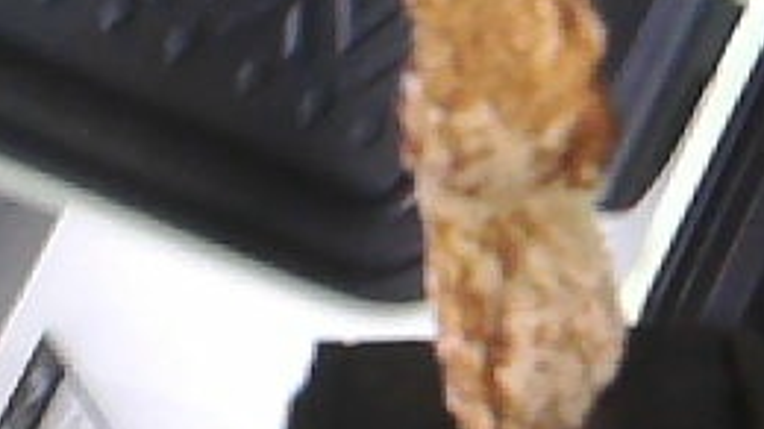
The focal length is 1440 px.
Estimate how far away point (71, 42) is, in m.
0.249
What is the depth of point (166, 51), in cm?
25.5
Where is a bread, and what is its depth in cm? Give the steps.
Pixel: (506, 124)
Edge pixels: (431, 288), (610, 269)
Size in pixels = √((610 - 431)² + (288 - 269)²) = 180 px
Actual size ≈ 1.4 cm
Distance from the camera = focal length × actual size / size in pixels = 1440 × 1.4 / 180 = 11.2 cm
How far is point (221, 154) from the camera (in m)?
0.261
